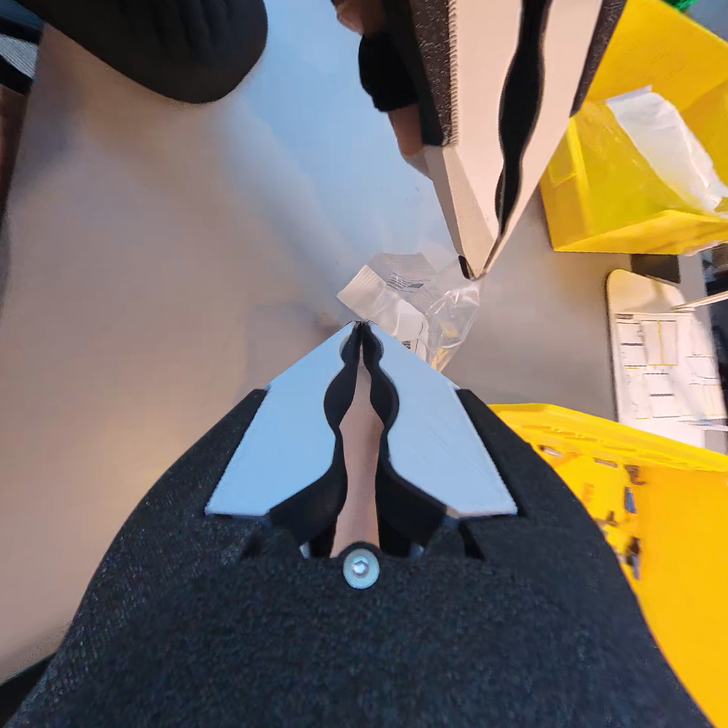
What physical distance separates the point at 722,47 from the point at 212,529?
25.03 inches

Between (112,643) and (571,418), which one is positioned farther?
(571,418)

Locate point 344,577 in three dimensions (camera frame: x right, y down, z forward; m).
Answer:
(-0.003, 0.033, 0.051)

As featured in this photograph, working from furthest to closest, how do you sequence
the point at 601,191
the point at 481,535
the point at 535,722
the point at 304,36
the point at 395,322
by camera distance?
the point at 601,191
the point at 304,36
the point at 395,322
the point at 481,535
the point at 535,722

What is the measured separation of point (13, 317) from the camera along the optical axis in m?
0.18

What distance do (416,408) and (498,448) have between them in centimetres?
2.2

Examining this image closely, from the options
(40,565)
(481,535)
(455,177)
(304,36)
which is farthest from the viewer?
(304,36)

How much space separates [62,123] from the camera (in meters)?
0.19

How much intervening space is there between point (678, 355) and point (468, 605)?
0.50 metres

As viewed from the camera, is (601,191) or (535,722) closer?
(535,722)

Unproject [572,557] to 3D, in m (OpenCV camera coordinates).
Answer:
(0.037, 0.034, 0.057)

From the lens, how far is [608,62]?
1.123ft

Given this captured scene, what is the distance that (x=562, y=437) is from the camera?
0.813ft

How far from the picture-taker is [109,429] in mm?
186

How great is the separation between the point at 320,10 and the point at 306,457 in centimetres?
37.8

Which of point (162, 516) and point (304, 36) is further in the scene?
point (304, 36)

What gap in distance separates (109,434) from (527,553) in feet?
0.71

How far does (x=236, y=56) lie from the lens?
8.82 inches

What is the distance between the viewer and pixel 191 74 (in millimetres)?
210

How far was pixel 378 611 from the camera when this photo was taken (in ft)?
0.16

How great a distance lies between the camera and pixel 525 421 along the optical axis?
0.21 m

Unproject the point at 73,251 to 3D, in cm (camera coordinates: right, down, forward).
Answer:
(-16.8, -6.5, 18.9)

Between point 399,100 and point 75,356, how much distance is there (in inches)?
8.22
